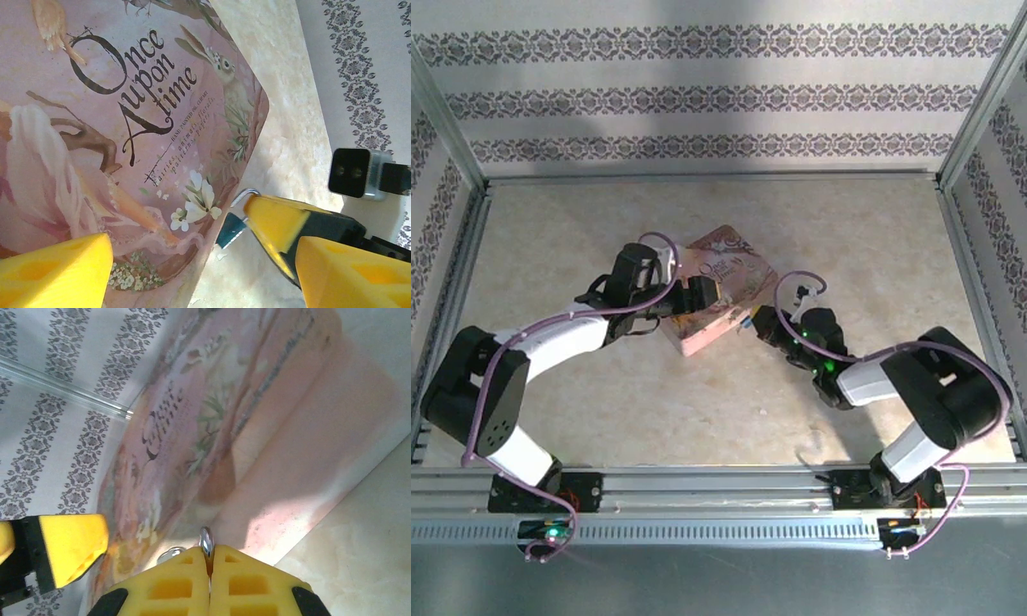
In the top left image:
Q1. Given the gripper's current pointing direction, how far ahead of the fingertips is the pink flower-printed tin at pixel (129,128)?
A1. approx. 3.9 centimeters

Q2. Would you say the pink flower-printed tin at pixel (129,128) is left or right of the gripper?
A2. left

